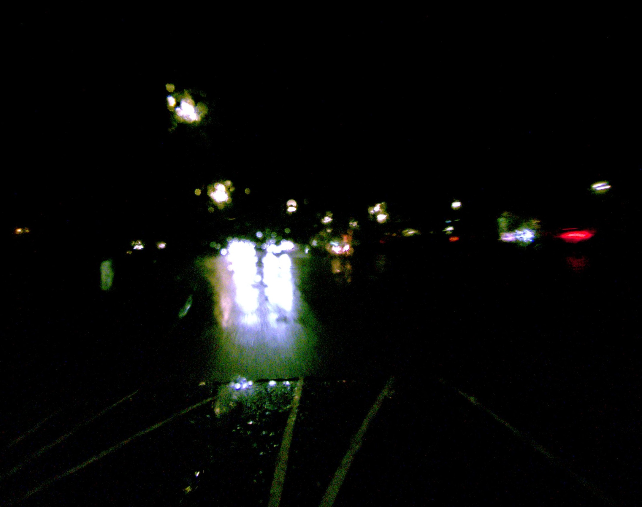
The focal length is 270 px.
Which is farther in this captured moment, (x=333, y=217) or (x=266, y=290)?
(x=333, y=217)

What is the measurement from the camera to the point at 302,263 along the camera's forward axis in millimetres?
17836

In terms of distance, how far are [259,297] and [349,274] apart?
5.17 metres

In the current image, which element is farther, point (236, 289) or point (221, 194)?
point (221, 194)

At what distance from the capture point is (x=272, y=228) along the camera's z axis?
65911 mm

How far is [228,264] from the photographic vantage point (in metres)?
20.5

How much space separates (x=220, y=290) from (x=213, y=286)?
1.12m

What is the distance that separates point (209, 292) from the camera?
9.32 m

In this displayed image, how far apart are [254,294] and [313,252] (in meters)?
13.8

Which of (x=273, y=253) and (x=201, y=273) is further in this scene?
(x=273, y=253)

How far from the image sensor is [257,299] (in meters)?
7.97

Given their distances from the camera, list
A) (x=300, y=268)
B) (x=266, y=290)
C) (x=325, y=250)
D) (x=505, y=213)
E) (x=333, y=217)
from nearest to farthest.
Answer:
(x=505, y=213) → (x=266, y=290) → (x=300, y=268) → (x=325, y=250) → (x=333, y=217)

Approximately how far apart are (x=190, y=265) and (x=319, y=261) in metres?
11.0

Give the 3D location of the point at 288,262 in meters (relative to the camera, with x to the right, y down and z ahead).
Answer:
(-2.43, 0.62, 19.61)

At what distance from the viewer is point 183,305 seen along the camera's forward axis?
23.2 feet

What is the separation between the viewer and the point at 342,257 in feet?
68.5

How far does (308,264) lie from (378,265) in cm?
485

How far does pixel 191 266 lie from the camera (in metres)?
19.8

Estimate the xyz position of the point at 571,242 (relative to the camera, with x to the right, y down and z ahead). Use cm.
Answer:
(1455, -67, 1679)

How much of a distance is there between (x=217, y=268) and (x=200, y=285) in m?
7.04

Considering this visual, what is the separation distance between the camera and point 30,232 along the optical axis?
51.8m

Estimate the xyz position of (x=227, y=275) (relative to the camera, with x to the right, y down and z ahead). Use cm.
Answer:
(-484, 116, 1370)

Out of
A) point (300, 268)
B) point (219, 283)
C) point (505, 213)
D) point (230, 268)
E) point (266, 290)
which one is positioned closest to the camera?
point (505, 213)
